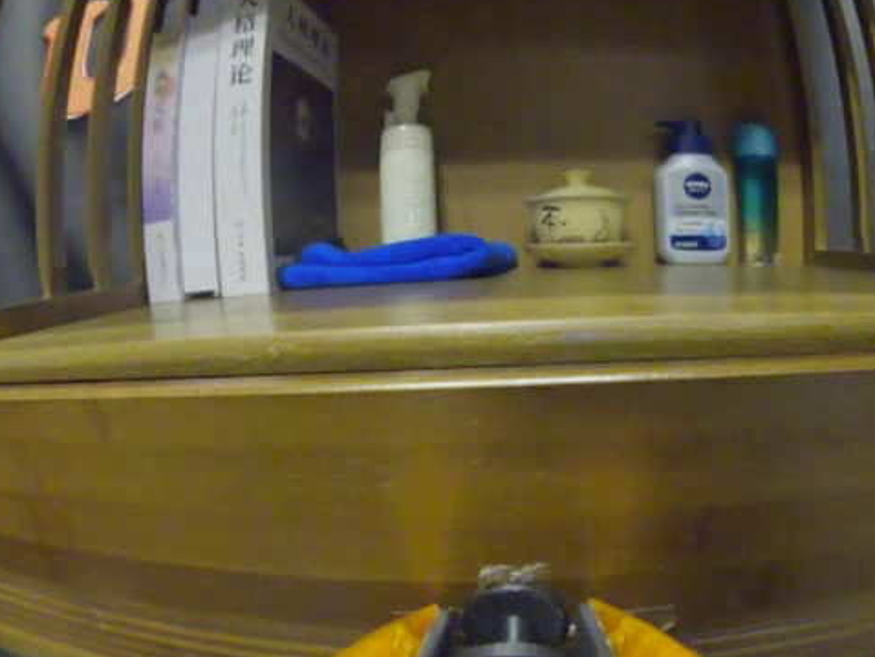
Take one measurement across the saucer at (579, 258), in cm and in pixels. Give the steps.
True span ≈ 6.9 cm
Opposite edges: (533, 254), (625, 253)
Span in pixels = √((625 − 533)² + (254 − 253)²) = 92 px
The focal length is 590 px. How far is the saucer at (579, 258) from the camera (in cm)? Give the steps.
Depth = focal length × true span / span in pixels = 590 × 6.9 / 92 = 44.2 cm
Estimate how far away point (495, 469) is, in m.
0.155
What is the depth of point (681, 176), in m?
0.441
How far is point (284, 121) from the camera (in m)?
0.356
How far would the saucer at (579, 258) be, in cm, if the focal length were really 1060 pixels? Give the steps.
Depth = focal length × true span / span in pixels = 1060 × 6.9 / 92 = 79.5 cm
